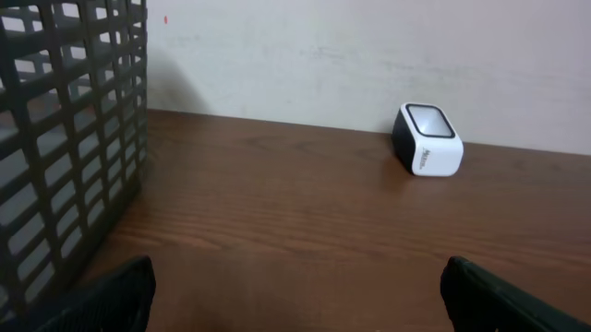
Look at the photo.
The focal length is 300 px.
How far off is the point at (241, 278) from whoever took this picture? Use mm. No need to be exact.
Answer: 288 millimetres.
depth of the point at (401, 41)
Use mm. No need to be exact.
Answer: Close to 548 millimetres.
In this photo, does the point at (525, 48) lie less than 400 millimetres from the point the shot was taken from? Return a boolean.
Answer: false
How far is the point at (401, 41) from the point at (241, 278)? Use mm. No need to be exact.
Answer: Straight line: 490 millimetres.
distance camera the point at (25, 198)
Use mm. No need to be exact.
Answer: Approximately 172 millimetres.
